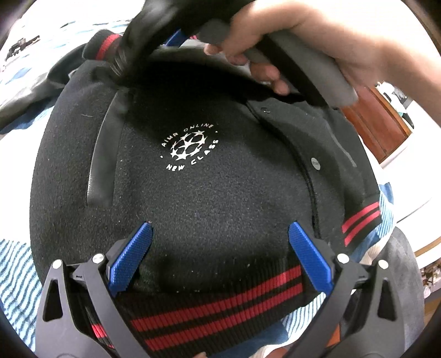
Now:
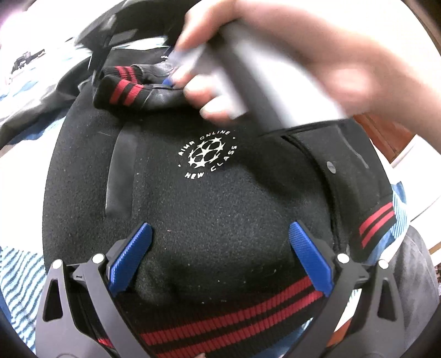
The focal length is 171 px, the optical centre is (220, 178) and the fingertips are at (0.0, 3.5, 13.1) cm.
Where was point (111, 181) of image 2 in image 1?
[94, 168]
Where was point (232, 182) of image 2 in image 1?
[210, 177]
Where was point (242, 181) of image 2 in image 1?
[219, 175]
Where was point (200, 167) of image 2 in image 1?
[181, 159]
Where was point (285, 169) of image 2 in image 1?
[266, 163]
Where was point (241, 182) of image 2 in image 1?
[219, 176]
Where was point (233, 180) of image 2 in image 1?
[211, 175]
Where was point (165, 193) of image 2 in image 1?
[146, 182]
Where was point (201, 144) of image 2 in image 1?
[184, 136]
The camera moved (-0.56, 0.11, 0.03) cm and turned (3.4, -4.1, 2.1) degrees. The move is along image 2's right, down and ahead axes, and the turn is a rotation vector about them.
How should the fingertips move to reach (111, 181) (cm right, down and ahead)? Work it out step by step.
Same point in image 1: (94, 168)
Lens distortion: too large to triangulate
Depth ≈ 11.1 cm
Right of the camera ≈ -8.3 cm
Down from the camera ≈ 0.2 cm
Offset = (right, down, depth) - fingertips = (-8.3, 0.2, 11.1) - (0.0, 3.5, 13.1) = (-8.3, -3.3, -2.0) cm
Between the fingers? no
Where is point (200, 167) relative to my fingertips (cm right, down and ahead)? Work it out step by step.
Same point in image 1: (181, 159)
Lens distortion: small
With the camera's turn undone = (181, 159) rotated by (-3.4, 4.1, -2.1) degrees = (193, 171)
Shift in x = 193 - 200 = -7 px, too small to triangulate
Depth ≈ 13.6 cm
Right of the camera = (x - centre x) × depth / focal length = (200 - 220) × 13.6 / 171 = -1.6 cm
Down from the camera = (y - centre y) × depth / focal length = (167 - 178) × 13.6 / 171 = -0.9 cm
Offset = (right, down, depth) - fingertips = (-1.6, -0.9, 13.6) - (0.0, 3.5, 13.1) = (-1.6, -4.4, 0.5) cm
Between the fingers? no
